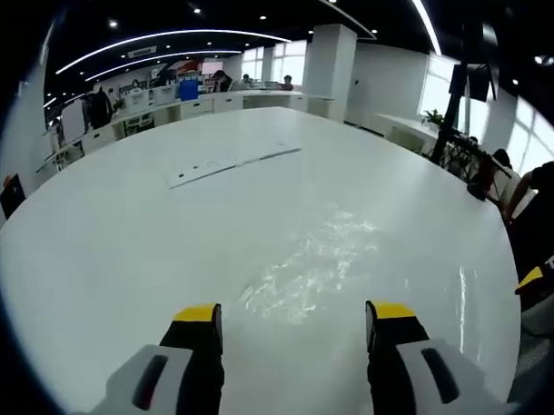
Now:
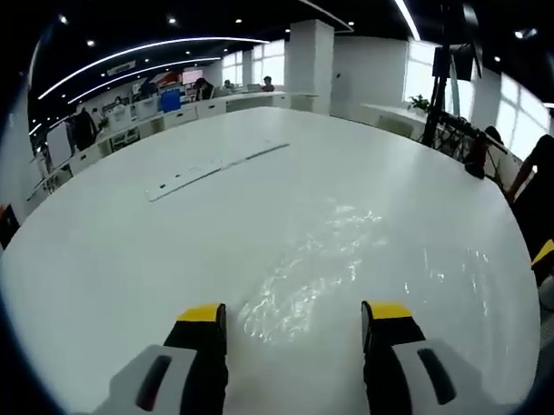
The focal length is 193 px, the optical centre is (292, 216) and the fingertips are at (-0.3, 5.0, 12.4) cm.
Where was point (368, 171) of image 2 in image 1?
[373, 182]
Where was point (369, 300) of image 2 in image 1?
[372, 300]
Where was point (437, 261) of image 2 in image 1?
[428, 275]
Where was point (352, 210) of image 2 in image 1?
[353, 217]
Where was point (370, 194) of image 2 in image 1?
[372, 204]
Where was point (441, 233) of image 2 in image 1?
[436, 249]
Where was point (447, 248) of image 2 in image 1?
[439, 263]
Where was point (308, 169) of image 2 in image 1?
[317, 175]
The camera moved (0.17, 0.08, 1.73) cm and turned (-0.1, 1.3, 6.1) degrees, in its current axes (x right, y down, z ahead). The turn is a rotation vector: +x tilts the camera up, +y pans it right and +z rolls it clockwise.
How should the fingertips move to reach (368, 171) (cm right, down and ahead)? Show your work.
Same point in image 1: (373, 182)
Lens distortion: small
With the camera's turn undone = (373, 182) rotated by (0.1, -1.3, -6.1) degrees = (364, 174)
Disparity in x = 364 - 368 = -4 px, too small to triangulate
Estimated depth ≈ 31.6 cm
Right of the camera ≈ 13.4 cm
Down from the camera ≈ -8.1 cm
From the fingertips = (right, down, depth) - fingertips = (13.4, -8.1, 31.6) - (-0.3, 5.0, 12.4) = (13.7, -13.1, 19.2) cm
If I closed now, would that point be between the fingertips? no
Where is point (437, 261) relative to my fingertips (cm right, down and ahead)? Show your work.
Same point in image 1: (428, 275)
Lens distortion: too large to triangulate
Estimated depth ≈ 15.8 cm
Right of the camera ≈ 15.4 cm
Down from the camera ≈ 4.8 cm
From the fingertips = (right, down, depth) - fingertips = (15.4, 4.8, 15.8) - (-0.3, 5.0, 12.4) = (15.7, -0.2, 3.4) cm
If I closed now, would that point be between the fingertips? no
